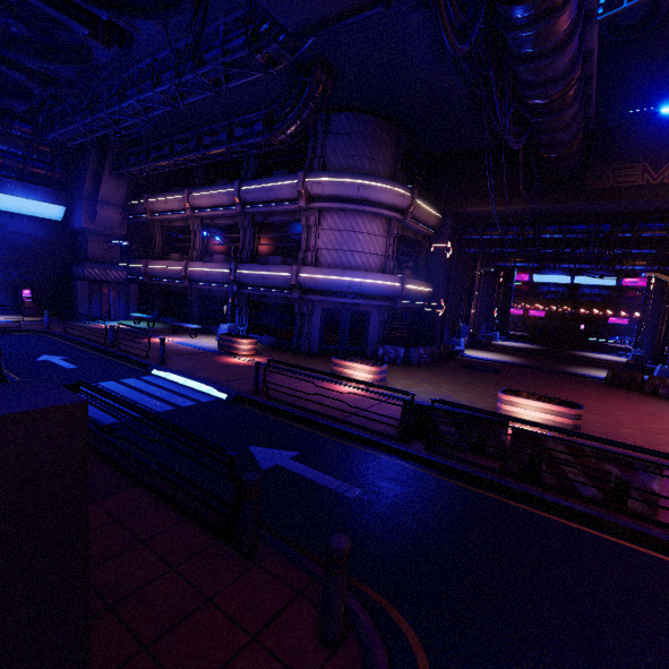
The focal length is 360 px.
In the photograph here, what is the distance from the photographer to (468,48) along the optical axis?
8.36m

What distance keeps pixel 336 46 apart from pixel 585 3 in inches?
320

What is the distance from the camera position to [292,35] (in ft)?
19.4

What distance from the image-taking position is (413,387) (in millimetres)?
14347

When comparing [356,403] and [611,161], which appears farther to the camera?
[611,161]

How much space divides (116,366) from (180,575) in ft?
41.0

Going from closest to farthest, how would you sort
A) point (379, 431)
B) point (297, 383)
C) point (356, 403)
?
point (379, 431) < point (356, 403) < point (297, 383)

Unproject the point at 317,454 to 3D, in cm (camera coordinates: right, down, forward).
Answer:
(-38, 272, 813)

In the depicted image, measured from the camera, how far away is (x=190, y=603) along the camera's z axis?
3.84 m

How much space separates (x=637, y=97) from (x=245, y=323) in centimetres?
2368

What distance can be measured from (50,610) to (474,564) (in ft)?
16.4

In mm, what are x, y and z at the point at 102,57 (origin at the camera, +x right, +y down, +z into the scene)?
(-8774, -10472, 14051)

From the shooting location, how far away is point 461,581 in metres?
4.71

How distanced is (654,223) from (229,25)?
23.5 m

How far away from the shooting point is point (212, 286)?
77.0ft

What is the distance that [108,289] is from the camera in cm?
2657

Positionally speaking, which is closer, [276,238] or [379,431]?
[379,431]

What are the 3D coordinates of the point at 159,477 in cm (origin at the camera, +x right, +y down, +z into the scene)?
(-306, 250, 629)

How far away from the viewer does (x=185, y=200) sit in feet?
78.7

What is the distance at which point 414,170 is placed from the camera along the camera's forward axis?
2201 cm

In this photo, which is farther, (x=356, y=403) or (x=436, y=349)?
(x=436, y=349)

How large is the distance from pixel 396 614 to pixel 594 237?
2461 cm

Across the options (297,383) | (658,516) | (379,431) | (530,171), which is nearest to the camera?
(658,516)
